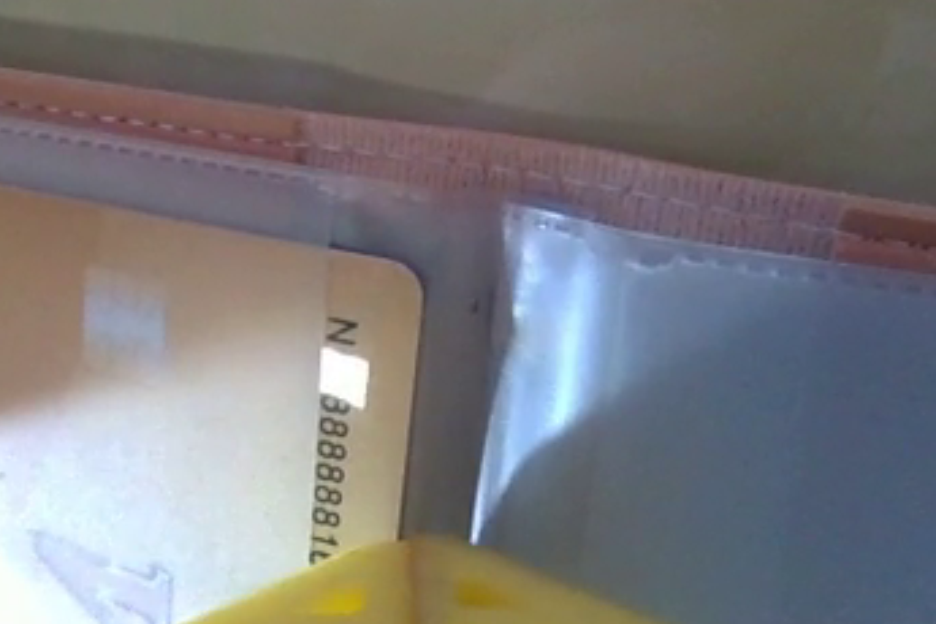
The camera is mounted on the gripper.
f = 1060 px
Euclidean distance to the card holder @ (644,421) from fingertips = 2.6 cm
